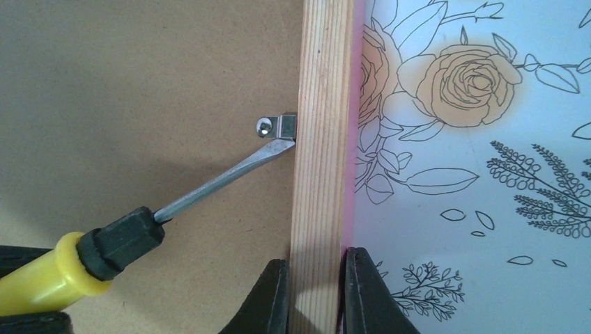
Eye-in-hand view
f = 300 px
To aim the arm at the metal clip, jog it 1 cm to the left and 4 cm up.
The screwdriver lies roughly 6 cm from the fingertips.
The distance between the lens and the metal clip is 10 cm.
